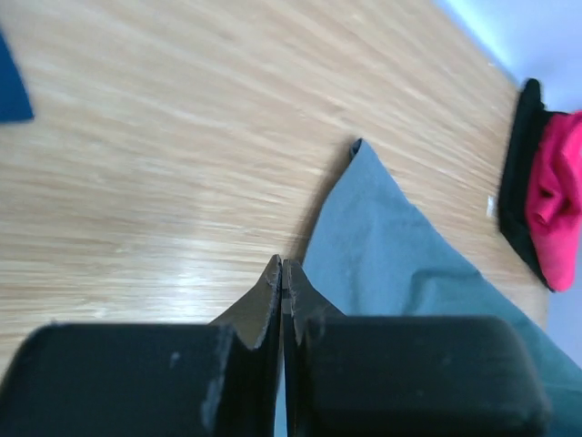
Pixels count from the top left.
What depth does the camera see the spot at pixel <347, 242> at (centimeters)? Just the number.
29.3
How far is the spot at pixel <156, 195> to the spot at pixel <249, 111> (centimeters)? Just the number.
8.3
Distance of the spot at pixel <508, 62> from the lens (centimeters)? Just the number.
50.9
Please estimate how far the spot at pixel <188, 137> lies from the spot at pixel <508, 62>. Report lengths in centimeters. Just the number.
51.1
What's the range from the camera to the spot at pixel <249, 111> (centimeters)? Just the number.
23.5
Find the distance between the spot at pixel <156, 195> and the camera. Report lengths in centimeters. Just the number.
19.8
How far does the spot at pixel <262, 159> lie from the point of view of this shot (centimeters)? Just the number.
24.3
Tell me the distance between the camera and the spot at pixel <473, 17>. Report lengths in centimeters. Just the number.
42.9
